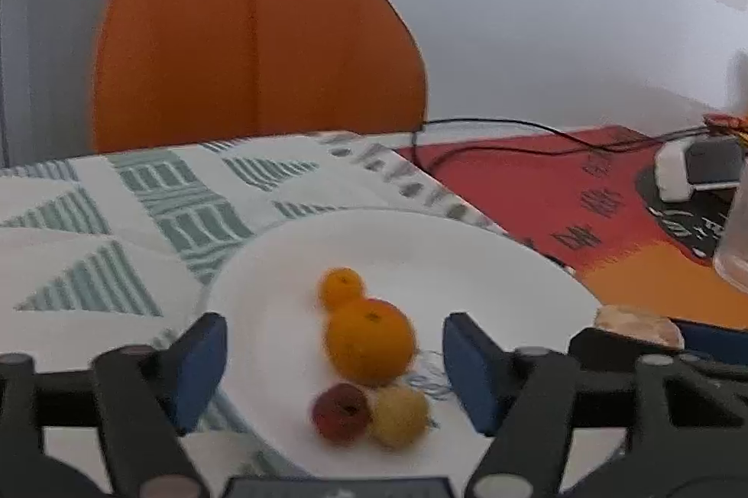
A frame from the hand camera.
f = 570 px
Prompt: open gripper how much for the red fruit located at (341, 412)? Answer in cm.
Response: Roughly 2.5 centimetres.

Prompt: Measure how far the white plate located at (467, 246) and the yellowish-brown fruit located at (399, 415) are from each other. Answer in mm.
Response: Approximately 140 millimetres.

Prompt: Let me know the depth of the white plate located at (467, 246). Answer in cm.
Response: 32.9 centimetres or so.

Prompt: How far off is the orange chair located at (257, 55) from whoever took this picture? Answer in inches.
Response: The orange chair located at (257, 55) sits about 29.6 inches away.

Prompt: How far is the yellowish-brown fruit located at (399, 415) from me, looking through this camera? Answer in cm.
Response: 21.1 centimetres or so.

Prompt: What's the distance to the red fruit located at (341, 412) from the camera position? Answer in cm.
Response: 21.4 centimetres, roughly.

